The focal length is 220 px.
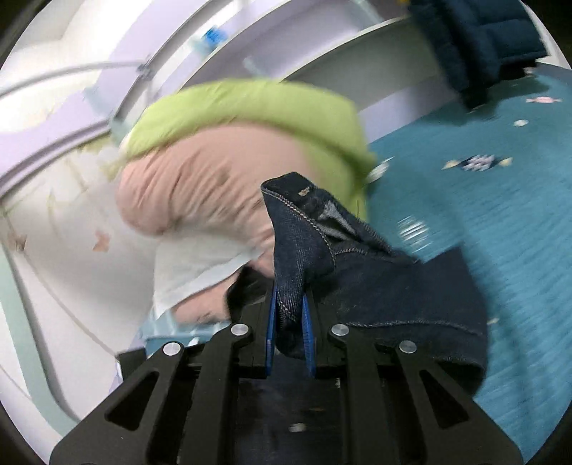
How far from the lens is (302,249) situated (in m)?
0.122

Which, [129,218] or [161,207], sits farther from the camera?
[129,218]

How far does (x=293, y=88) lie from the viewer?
43.3 centimetres

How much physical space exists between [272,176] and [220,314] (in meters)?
0.330

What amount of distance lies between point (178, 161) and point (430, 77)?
0.938m

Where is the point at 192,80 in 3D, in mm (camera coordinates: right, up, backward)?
(-355, 580, -639)

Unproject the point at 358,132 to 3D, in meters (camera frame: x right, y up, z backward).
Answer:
(0.161, 0.225, -0.444)

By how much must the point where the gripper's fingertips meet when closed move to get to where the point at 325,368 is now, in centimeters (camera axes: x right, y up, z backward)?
(1.2, -0.9, 6.5)

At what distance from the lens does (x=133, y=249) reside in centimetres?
75.4

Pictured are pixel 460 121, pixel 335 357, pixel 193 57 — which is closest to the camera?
pixel 335 357

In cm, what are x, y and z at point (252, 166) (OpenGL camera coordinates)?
(-5.3, 10.4, -33.4)

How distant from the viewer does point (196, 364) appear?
65 millimetres

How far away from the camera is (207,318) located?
0.493m

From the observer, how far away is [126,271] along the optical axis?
690 millimetres

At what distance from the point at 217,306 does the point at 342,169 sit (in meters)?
0.391

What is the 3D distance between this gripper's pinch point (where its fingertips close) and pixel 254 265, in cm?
27.0

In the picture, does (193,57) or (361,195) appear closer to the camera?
(361,195)

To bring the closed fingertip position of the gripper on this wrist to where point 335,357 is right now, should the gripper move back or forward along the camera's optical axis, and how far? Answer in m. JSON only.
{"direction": "back", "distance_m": 0.061}

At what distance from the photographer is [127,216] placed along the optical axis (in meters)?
0.489

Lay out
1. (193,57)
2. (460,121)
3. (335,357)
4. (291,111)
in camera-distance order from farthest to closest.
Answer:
(193,57) > (460,121) > (291,111) > (335,357)

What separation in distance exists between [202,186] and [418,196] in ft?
1.336

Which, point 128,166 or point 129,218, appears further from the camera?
point 129,218

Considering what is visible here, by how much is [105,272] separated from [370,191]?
0.918 meters

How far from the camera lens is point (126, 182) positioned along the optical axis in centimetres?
42.7

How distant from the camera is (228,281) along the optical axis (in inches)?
16.65

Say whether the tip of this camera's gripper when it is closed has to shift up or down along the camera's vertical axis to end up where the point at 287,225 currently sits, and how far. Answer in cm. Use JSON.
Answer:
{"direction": "up", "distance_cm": 4.1}

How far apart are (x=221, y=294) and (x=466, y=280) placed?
1.422ft
